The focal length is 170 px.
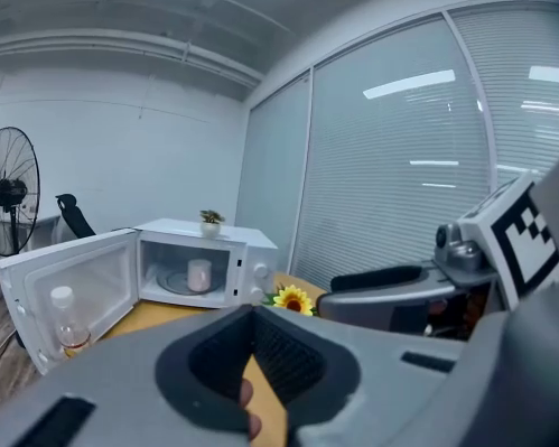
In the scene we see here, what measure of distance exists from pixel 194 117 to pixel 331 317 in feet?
8.311

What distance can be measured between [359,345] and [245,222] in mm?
1977

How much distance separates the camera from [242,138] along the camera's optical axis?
2225mm

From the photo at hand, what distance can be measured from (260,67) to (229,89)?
1.845 feet

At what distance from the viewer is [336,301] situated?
11.7 cm

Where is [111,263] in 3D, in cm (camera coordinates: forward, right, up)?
(28.9, -40.8, -10.3)

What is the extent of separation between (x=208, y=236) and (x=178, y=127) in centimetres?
208.3

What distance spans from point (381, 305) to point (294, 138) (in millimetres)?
1512

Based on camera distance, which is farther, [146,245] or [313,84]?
[313,84]

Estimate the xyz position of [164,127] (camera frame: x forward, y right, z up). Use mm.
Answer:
(1618, -1393, 1212)

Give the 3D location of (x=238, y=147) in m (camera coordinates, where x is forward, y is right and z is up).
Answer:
(2.226, -0.571, 1.093)

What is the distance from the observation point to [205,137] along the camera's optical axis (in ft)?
6.403

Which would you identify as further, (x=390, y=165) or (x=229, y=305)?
(x=390, y=165)

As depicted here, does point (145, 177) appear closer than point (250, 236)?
No

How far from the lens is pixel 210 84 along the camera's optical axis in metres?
1.867

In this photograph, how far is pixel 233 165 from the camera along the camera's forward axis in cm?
221.9

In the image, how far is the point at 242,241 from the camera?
49.5cm

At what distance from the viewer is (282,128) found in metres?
1.522

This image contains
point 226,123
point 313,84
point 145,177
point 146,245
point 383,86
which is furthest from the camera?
point 226,123

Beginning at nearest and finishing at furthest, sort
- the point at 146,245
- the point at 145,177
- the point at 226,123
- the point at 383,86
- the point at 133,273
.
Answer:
the point at 133,273
the point at 146,245
the point at 383,86
the point at 145,177
the point at 226,123

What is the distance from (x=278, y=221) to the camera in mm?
1499

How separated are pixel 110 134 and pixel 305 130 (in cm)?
215.8

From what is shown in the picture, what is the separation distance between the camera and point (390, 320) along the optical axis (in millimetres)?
95
